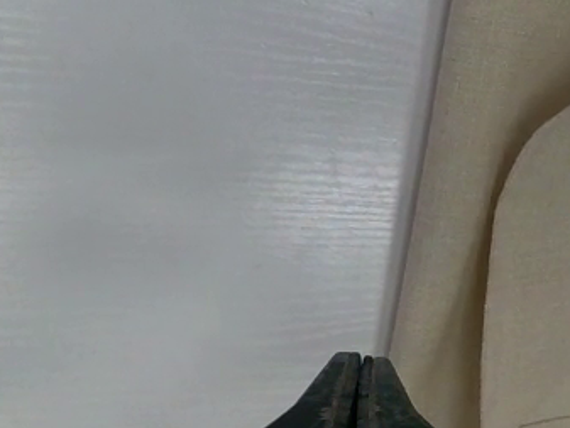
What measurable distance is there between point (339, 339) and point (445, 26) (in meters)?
0.115

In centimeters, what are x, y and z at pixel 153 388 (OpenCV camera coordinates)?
(-4.5, 6.1, 23.4)

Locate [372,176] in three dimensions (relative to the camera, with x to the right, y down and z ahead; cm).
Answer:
(3.0, -1.2, 22.4)

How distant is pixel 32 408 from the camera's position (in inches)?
8.90

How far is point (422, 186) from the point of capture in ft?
0.746

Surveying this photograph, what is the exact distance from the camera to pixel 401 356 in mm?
251

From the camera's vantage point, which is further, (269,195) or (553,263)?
(553,263)

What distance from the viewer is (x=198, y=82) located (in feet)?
0.662

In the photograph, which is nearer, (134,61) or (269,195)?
(134,61)

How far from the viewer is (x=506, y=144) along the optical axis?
227 millimetres

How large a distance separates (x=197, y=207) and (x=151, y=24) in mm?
54

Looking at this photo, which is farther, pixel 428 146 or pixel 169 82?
pixel 428 146

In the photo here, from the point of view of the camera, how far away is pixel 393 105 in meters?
0.217

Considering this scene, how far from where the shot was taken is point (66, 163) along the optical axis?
0.662 feet

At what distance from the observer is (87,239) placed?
0.211 m

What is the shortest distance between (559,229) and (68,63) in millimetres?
175

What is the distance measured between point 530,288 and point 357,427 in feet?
0.572

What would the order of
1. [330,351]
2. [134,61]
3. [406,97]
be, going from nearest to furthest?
[134,61] < [406,97] < [330,351]

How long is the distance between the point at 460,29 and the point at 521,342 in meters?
0.128

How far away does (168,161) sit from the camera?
20.8cm

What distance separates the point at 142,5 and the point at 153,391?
0.125 meters

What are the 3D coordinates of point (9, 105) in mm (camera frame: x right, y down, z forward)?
(-72, -28, 193)

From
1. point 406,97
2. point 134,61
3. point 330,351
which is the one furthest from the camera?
point 330,351
